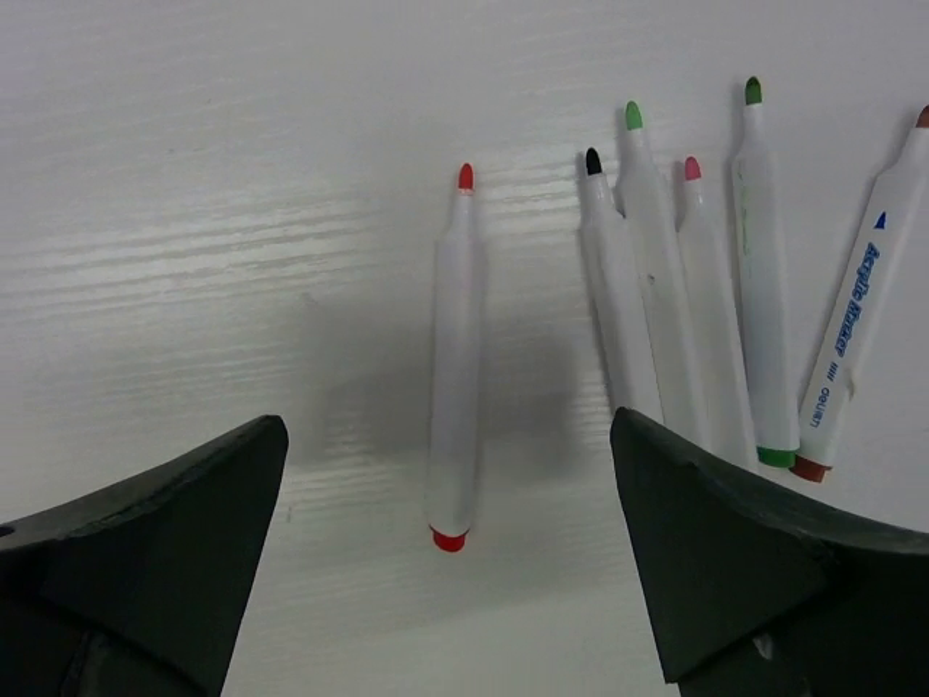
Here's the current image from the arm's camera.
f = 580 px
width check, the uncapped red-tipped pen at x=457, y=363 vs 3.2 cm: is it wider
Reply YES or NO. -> NO
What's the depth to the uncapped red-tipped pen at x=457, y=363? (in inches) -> 6.7
